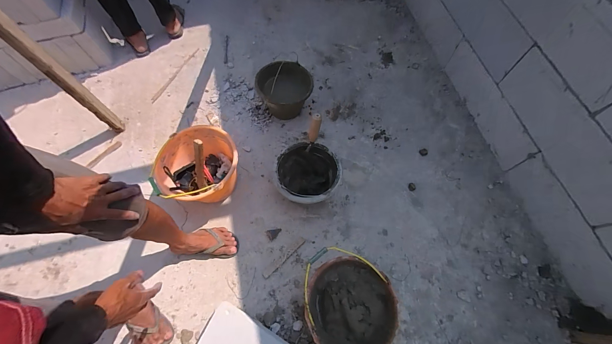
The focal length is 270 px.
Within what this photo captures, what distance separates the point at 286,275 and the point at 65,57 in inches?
55.76

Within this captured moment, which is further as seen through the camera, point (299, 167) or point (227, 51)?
point (227, 51)

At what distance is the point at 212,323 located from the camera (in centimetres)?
86.8

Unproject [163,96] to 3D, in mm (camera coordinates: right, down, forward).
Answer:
(-693, -367, 1314)

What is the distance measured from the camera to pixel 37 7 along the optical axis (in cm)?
106.5

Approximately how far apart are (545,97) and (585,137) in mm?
173

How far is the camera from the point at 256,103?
129.6cm

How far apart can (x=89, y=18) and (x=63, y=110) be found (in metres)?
0.47

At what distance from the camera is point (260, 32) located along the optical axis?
146.5cm

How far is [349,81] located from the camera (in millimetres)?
1331

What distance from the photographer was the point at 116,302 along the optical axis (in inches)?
20.09

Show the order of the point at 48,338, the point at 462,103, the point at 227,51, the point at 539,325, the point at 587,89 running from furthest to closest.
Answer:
the point at 227,51, the point at 462,103, the point at 539,325, the point at 587,89, the point at 48,338

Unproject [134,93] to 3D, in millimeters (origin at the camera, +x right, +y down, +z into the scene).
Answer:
(-814, -371, 1288)

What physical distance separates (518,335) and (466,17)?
1.22 meters

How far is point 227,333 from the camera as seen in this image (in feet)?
2.80

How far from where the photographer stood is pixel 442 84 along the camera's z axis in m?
1.30

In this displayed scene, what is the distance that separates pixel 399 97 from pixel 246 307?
44.37 inches

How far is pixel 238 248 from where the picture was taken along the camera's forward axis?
1.05 meters

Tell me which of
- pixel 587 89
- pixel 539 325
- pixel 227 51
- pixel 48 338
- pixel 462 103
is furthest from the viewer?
pixel 227 51

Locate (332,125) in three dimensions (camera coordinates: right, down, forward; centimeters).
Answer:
(12.1, -21.4, 125.4)

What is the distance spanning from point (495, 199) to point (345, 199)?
59.5cm

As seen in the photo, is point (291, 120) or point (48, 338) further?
point (291, 120)

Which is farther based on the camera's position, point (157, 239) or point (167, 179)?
point (167, 179)
